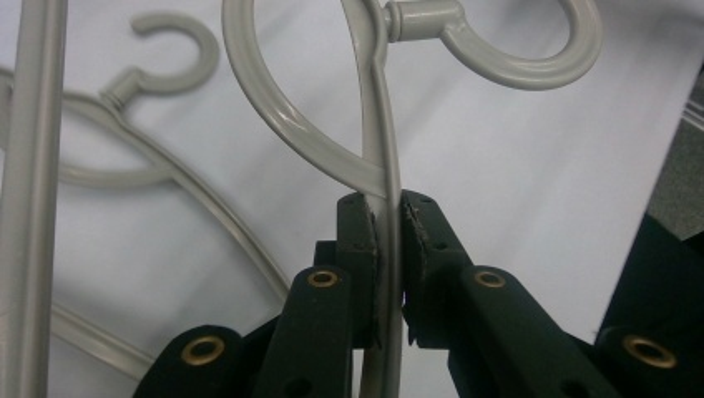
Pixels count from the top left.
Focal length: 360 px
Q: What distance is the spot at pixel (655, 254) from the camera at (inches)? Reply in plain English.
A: From the lens, the spot at pixel (655, 254) is about 13 inches away.
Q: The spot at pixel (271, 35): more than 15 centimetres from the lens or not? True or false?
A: true
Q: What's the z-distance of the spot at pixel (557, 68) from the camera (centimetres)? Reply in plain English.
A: In this image, the depth of the spot at pixel (557, 68) is roughly 12 centimetres.
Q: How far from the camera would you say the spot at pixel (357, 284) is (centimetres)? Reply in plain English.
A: The spot at pixel (357, 284) sits 8 centimetres from the camera.
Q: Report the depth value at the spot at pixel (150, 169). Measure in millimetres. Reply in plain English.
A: The spot at pixel (150, 169) sits 217 millimetres from the camera.
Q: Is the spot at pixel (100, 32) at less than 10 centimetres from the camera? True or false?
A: false
